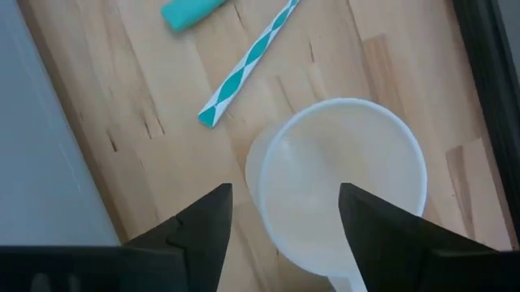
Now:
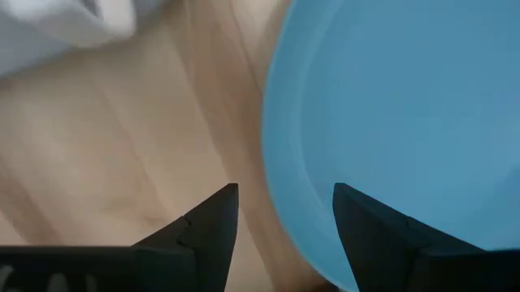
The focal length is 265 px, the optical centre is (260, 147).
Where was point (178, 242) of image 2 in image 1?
on the gripper
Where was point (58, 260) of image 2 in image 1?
on the gripper
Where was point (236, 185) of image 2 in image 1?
on the gripper
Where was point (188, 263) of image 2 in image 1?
on the gripper
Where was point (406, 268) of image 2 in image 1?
on the gripper
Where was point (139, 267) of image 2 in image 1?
on the gripper
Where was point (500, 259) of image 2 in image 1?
on the gripper
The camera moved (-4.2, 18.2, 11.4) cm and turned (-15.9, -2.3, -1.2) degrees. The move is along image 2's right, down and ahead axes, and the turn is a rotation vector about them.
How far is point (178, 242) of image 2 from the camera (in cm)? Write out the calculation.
Same point in image 1: it moves with the camera, so can't triangulate
Estimated depth ≈ 6.0 cm
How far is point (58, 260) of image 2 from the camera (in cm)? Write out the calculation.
Same point in image 1: it moves with the camera, so can't triangulate
Estimated depth ≈ 3.5 cm
